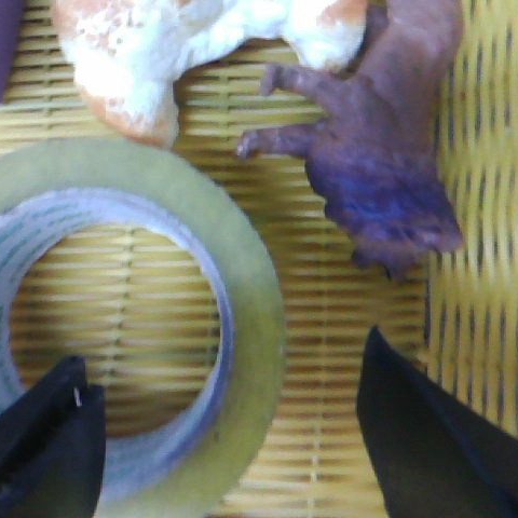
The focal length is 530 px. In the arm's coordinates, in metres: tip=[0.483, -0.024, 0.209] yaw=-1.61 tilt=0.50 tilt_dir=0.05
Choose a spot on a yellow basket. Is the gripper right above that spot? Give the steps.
Yellow basket: pixel (480, 313)
Going straight down, the gripper lands at: (235, 378)
Gap right in the picture: about 0.077 m
Gap up in the picture: about 0.016 m
Picture right, in the arm's axes = (cos(yaw), sin(yaw)) = (cos(-1.61), sin(-1.61)) = (-0.039, -0.999)
Picture up, in the arm's axes = (-sin(yaw), cos(yaw)) = (0.999, -0.039)
Move = gap right * picture right + gap up * picture up = 0.077 * (-0.039, -0.999) + 0.016 * (0.999, -0.039) = (0.013, -0.078) m
Target = tip + move = (0.483, -0.024) + (0.013, -0.078) = (0.496, -0.102) m
Distance to move = sqrt(0.013^2 + (-0.078)^2) = 0.079 m
Lined up (within 0.02 m)? 0.079 >= 0.02, so no
